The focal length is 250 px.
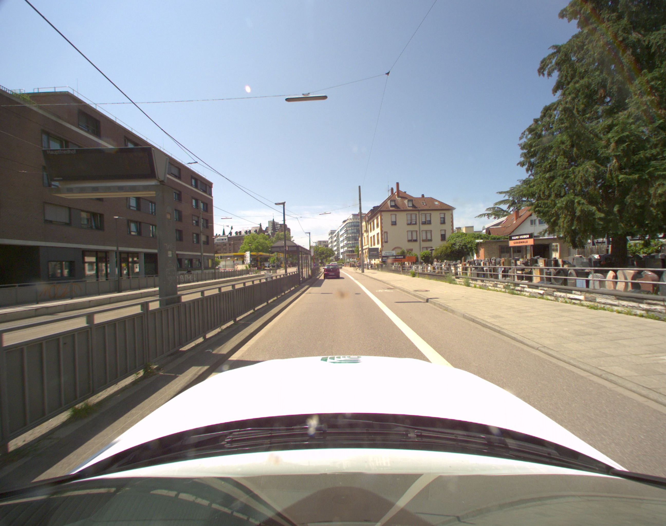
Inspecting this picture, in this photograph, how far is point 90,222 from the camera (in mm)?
24073

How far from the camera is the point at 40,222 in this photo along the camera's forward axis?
19.7 metres

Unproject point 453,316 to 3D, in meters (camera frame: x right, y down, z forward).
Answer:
(3.26, 1.53, 7.04)

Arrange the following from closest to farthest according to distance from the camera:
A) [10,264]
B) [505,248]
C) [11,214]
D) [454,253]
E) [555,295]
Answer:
[555,295], [11,214], [10,264], [505,248], [454,253]

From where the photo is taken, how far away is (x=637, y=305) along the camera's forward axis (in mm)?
5401

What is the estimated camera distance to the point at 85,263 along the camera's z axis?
82.6ft

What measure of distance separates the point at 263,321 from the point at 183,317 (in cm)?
242

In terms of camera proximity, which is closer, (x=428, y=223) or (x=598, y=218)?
(x=598, y=218)

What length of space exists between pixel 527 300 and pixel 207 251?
47065 mm

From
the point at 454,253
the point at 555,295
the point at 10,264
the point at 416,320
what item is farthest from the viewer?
the point at 454,253

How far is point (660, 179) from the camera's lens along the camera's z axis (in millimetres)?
7772

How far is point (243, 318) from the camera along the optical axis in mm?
6722

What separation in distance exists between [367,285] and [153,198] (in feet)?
45.4

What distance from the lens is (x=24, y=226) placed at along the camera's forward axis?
18608 mm

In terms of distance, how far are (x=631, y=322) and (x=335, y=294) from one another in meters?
9.63

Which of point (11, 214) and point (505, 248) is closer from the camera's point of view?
point (11, 214)

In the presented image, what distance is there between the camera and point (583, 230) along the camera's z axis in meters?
9.38

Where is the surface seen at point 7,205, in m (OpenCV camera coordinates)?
(-23.45, -3.94, 17.71)

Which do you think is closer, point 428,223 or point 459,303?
point 459,303

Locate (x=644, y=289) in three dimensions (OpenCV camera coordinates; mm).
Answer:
(8079, 733, 6566)

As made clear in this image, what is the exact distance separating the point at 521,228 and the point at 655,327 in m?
50.4

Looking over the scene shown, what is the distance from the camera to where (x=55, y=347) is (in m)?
2.28

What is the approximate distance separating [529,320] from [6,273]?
3368 centimetres
